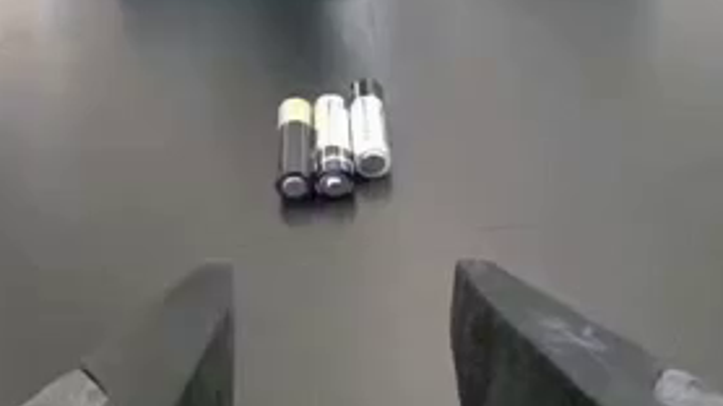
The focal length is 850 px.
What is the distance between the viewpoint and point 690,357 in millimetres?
242

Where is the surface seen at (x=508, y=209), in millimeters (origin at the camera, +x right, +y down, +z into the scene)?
(48, 2, 295)

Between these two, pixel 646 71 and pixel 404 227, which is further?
pixel 646 71

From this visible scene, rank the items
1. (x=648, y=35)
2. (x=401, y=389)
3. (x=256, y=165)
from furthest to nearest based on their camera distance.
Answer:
(x=648, y=35) → (x=256, y=165) → (x=401, y=389)

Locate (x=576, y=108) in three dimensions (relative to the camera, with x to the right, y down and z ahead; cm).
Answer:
(8.1, -3.7, 33.7)

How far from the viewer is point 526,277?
10.64 inches

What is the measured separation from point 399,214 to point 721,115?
0.127 metres

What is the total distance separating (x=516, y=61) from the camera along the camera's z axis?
36.9 cm

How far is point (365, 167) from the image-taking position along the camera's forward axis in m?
0.310

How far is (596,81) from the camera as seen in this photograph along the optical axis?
0.351 metres

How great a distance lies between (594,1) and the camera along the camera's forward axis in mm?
404

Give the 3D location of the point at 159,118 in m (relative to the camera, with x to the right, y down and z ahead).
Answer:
(-0.089, -0.037, 0.360)

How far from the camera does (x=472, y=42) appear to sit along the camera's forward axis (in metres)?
0.385

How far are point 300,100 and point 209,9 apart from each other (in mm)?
134

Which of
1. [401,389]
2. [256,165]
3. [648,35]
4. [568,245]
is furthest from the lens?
[648,35]

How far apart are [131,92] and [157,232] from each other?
104 mm

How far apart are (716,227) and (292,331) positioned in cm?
13.7

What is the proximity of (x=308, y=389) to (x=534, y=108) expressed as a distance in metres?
0.156

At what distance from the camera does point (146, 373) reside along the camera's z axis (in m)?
0.073

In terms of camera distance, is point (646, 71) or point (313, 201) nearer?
point (313, 201)

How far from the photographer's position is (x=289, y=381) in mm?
245

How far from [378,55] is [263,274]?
14.4cm
